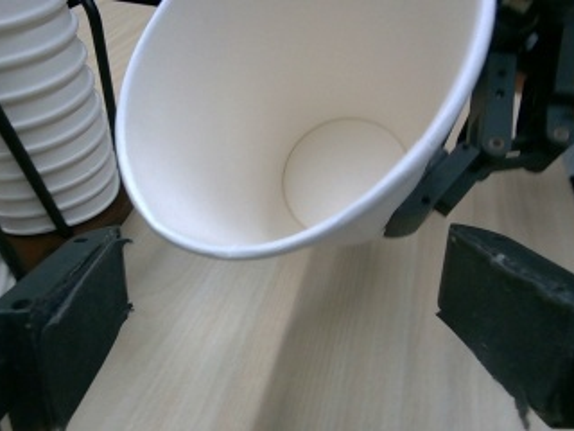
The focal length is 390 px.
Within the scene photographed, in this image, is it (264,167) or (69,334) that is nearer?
(69,334)

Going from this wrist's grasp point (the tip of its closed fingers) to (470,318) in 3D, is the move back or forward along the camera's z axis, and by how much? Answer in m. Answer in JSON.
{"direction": "back", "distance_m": 0.033}

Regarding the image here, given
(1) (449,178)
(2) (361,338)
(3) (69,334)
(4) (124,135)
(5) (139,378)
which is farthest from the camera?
(2) (361,338)

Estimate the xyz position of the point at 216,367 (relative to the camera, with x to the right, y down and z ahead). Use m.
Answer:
(-0.035, 0.074, 0.188)

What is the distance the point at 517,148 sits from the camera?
154 mm

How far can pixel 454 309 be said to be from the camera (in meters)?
0.084

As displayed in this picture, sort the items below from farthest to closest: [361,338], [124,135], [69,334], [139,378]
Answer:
[361,338], [139,378], [124,135], [69,334]

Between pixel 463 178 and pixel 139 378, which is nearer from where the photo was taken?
pixel 463 178

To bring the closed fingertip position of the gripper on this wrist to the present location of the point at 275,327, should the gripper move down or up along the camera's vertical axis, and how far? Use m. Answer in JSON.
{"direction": "down", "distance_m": 0.052}

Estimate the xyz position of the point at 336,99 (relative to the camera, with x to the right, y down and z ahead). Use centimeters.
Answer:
(1.7, -4.2, 14.2)

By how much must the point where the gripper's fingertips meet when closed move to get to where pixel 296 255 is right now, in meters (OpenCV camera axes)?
(0.006, 0.017, 0.128)

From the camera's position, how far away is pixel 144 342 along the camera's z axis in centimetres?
19.3

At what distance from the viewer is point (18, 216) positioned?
20.3 centimetres

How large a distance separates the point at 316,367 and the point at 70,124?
0.176 meters

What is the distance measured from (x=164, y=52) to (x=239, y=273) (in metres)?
0.141

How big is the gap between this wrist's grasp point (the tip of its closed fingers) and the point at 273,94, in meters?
0.058

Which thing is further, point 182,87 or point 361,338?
point 361,338

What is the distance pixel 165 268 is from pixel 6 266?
3.19 inches

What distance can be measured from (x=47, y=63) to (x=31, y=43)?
11mm

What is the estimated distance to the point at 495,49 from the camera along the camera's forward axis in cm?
16.4

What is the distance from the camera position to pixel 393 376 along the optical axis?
0.196m

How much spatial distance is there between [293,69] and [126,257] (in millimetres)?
156

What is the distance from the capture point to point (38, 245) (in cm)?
21.3

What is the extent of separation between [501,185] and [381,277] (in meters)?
0.143

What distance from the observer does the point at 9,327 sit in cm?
5.7

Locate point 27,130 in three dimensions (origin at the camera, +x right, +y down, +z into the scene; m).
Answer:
(-0.124, -0.041, 0.176)

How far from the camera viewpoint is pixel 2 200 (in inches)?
7.66
